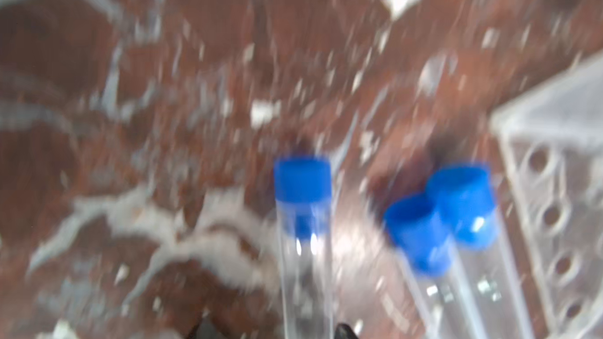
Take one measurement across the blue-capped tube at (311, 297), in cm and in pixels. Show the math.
Actual size ~ 1.7 cm
Opposite edges: (282, 299), (332, 297)
Size in pixels = sqrt((332 - 282)**2 + (299 - 297)**2) = 50 px
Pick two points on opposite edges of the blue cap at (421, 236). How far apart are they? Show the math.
Actual size ~ 1.3 cm
Opposite edges: (400, 248), (444, 225)
Size in pixels = sqrt((444 - 400)**2 + (248 - 225)**2) = 50 px
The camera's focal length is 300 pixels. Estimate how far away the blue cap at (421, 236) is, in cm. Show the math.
Depth = focal length * actual size / size in pixels = 300 * 1.3 / 50 = 7.8 cm
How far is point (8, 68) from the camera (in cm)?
7.5
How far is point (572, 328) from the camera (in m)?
0.113
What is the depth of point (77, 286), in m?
0.089
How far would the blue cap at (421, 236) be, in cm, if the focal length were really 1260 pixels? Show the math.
Depth = focal length * actual size / size in pixels = 1260 * 1.3 / 50 = 32.8 cm
